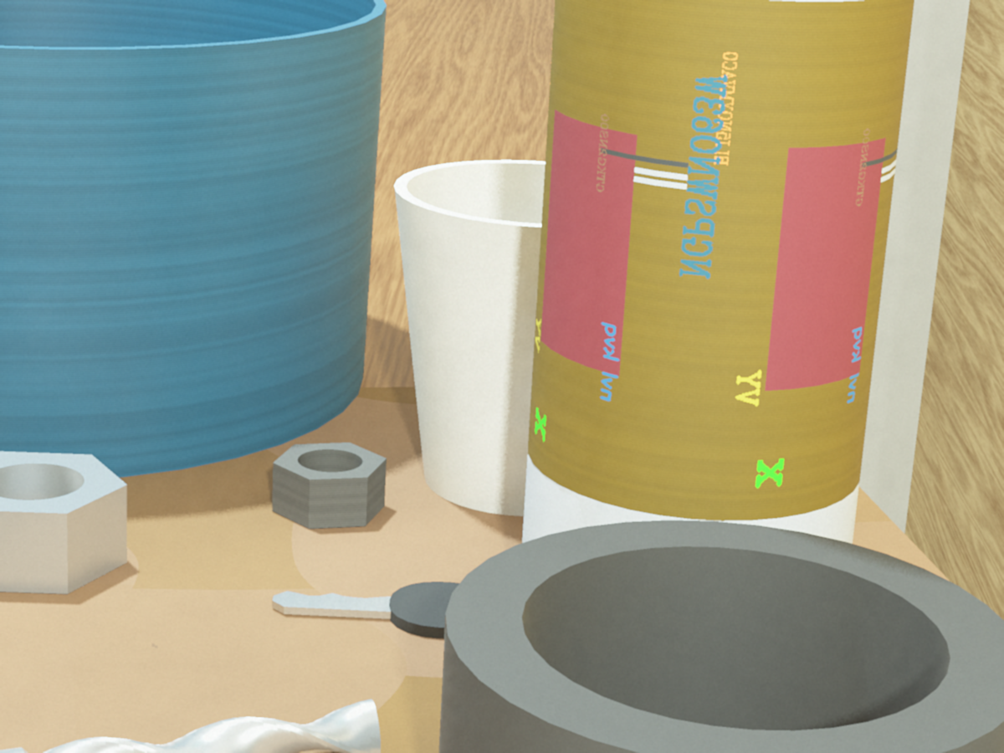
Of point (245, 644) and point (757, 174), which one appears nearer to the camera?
point (757, 174)

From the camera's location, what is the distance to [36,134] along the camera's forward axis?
52.4cm

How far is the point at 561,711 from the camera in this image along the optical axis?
342mm

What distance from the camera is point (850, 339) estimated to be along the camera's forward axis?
0.447m

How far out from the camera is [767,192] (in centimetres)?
42.5

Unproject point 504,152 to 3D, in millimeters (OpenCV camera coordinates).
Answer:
(1, -104, 981)

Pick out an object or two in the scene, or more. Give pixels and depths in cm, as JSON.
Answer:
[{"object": "nut", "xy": [61, 525], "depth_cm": 48.3}]

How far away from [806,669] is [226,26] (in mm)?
366

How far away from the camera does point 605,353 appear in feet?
1.456

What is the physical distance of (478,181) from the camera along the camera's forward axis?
0.579 metres

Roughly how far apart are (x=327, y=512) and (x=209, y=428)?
55 millimetres

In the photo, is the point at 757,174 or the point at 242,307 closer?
the point at 757,174

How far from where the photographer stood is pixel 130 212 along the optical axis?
53.8cm

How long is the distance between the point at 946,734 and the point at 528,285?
0.207 m

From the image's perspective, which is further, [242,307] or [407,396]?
[407,396]

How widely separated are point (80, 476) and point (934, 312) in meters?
1.631

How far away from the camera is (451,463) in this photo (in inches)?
21.72

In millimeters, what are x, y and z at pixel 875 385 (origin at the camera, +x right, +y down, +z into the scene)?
(526, 12, 2965)
